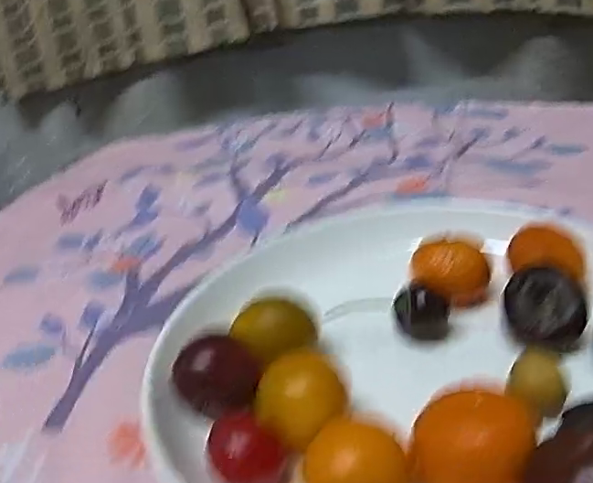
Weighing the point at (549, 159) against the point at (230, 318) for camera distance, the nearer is the point at (230, 318).
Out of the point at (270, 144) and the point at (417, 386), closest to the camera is the point at (417, 386).
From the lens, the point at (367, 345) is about 27.4 cm away.
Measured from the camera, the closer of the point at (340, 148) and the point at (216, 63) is the point at (340, 148).
